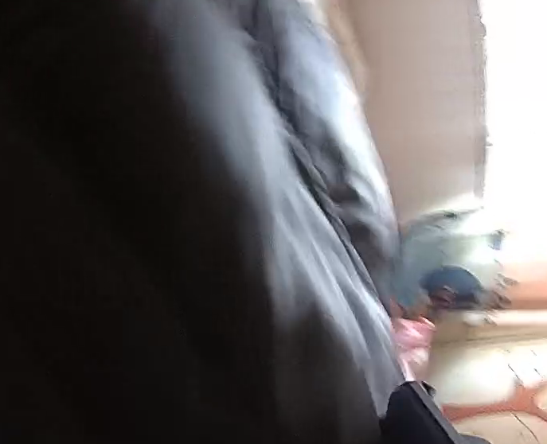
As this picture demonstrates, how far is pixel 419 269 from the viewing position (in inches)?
61.50

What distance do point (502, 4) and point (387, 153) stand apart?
581 mm

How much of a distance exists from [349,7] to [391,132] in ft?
1.266

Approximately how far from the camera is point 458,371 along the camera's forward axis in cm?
183.6

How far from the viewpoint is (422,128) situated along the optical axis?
1.370 m

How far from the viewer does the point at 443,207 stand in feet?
5.038

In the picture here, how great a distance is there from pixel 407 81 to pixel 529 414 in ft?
4.289

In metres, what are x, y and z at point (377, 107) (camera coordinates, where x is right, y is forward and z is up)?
(0.298, 1.339, 0.319)

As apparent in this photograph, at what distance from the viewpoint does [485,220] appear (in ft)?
4.871

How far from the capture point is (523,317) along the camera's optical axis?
1738 millimetres

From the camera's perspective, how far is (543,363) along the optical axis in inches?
69.00

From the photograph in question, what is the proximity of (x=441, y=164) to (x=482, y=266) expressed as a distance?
1.278 ft

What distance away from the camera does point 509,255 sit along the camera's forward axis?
1513 millimetres

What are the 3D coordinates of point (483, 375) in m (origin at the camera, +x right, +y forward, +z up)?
(0.868, 1.792, -0.591)

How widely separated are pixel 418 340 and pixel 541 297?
65.1cm

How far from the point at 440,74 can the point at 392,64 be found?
0.456 ft

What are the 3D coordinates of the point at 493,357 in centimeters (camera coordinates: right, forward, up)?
(92.6, 183.6, -53.3)

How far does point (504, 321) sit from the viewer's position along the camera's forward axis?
1813 mm
